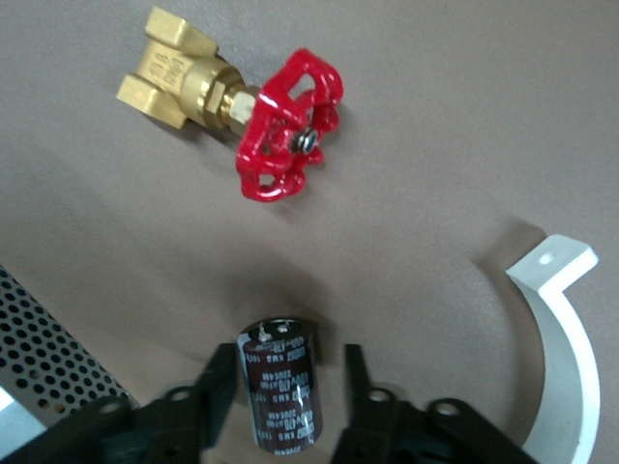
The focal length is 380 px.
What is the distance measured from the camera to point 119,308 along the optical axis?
0.16 metres

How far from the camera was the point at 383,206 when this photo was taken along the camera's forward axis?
0.16 meters

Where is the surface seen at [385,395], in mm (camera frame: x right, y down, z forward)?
(23, 50, 117)

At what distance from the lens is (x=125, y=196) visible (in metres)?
0.16

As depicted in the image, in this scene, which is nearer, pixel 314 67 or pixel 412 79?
pixel 314 67

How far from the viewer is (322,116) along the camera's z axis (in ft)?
0.42

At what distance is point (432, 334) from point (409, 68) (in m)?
0.11

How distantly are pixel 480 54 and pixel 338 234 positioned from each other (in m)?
0.09

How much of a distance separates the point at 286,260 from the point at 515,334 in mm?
108

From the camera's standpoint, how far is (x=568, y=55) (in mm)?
149

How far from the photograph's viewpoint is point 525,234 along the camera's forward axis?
0.16 meters

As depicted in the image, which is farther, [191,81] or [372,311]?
[372,311]

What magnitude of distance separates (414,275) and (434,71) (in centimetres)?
8.5

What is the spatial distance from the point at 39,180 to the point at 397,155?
14.8 cm

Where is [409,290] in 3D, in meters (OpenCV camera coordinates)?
(0.042, 0.024, 0.164)

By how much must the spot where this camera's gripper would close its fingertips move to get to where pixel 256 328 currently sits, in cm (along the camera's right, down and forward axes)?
(-1.3, -2.4, -0.9)

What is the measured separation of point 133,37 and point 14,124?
0.06 meters

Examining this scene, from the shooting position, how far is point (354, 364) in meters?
0.14

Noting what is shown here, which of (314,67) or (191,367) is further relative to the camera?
(191,367)

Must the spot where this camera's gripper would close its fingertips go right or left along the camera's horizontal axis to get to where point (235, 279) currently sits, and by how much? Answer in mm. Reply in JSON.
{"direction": "left", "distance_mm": 23}

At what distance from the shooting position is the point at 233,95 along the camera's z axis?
0.12 metres

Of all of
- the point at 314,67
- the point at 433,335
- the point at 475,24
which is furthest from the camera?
the point at 433,335

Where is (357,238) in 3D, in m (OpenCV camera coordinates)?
(0.019, 0.001, 0.160)

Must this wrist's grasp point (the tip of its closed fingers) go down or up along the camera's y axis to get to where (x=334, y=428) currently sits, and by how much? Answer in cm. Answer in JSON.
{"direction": "down", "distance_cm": 2.8}

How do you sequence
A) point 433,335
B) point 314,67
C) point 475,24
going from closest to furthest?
point 314,67, point 475,24, point 433,335

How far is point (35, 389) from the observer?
139 mm

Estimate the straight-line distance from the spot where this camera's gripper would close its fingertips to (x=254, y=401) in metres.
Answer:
0.02
